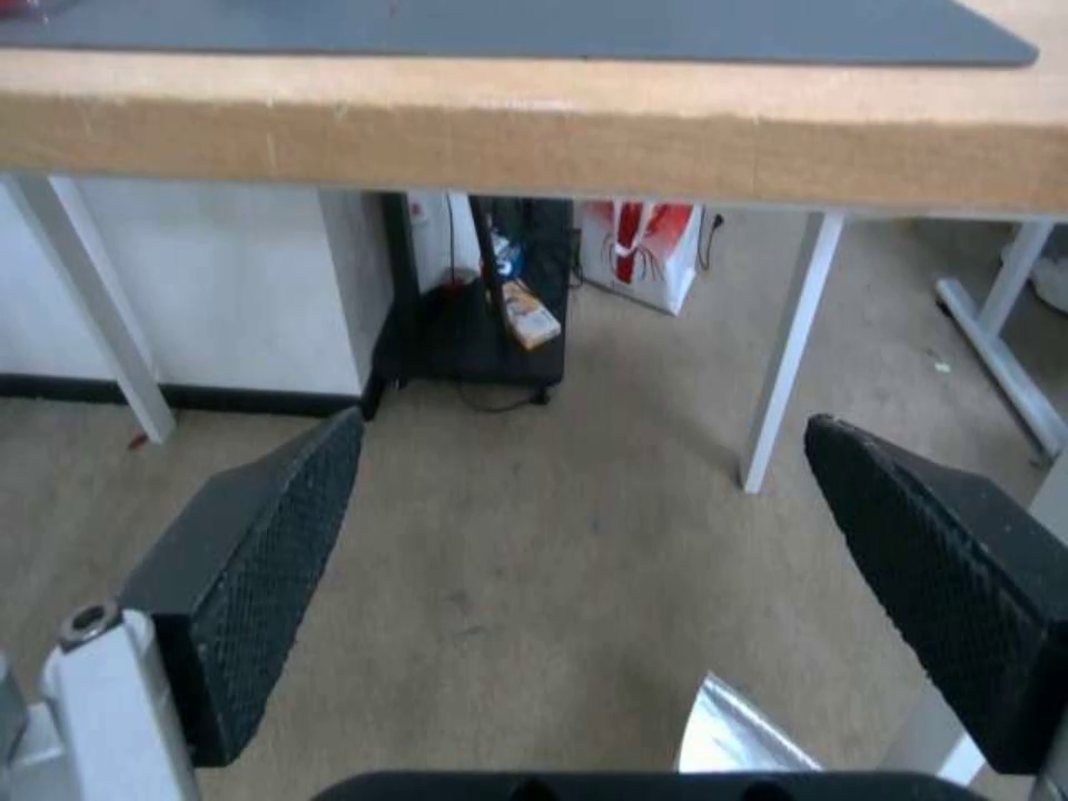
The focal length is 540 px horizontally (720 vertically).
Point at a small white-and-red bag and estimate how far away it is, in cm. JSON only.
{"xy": [643, 250], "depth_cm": 134.7}
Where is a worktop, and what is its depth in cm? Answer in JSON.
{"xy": [534, 135], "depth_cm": 16.8}
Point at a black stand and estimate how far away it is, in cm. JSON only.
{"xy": [478, 323], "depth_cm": 125.0}
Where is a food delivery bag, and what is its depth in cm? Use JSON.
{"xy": [740, 737], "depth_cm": 49.5}
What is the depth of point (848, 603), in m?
0.90
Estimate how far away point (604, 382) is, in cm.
124.7
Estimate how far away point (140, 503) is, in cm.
103.6
